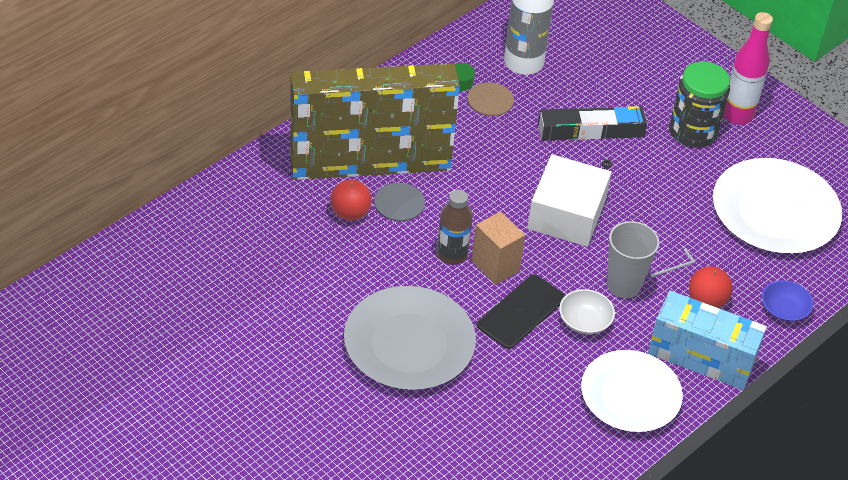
### Compute the depth of the bottle at [455, 229] in camera coordinates. [m]
2.89 metres

### does the camera sit more than 2 metres from the plate at [631, 390]
Answer yes or no.
yes

### how far away is the bottle at [455, 229] from the plate at [631, 390]
[m]
0.39 metres

### Tell me how far it is between the box at [498, 247] and point [833, 216]. [m]
0.62 metres

### How far does the camera sit from the box at [498, 247] (m)?
2.87 metres

